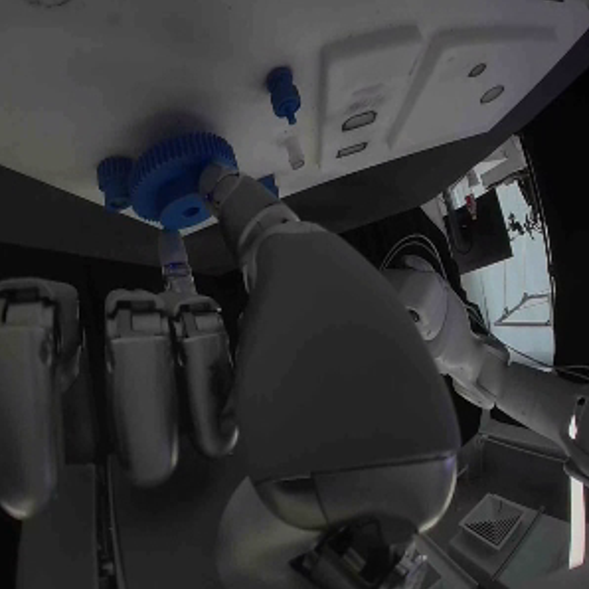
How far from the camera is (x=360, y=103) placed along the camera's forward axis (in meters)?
0.142

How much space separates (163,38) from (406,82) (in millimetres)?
131

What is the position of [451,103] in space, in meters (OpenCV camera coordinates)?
(0.126, -0.111, 0.167)

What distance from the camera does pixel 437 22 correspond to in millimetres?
97

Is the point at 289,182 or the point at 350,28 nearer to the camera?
the point at 350,28

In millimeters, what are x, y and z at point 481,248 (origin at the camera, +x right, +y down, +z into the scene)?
(1112, -190, 1381)

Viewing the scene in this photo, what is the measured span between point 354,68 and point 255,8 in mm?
58

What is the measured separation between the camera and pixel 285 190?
0.865 ft

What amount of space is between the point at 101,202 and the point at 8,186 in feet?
0.220

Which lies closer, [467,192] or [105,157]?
[105,157]

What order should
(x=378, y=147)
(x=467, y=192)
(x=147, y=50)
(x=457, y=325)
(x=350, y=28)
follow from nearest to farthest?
(x=147, y=50), (x=350, y=28), (x=378, y=147), (x=457, y=325), (x=467, y=192)

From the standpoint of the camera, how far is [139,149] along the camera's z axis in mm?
118

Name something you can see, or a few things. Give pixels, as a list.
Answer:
- gear (167,172)

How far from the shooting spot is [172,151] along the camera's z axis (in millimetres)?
110

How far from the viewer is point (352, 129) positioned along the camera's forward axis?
0.167 meters

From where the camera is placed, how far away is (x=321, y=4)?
0.079 m

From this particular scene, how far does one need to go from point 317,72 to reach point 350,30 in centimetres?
2.6

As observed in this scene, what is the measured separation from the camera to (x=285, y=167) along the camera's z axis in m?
0.212
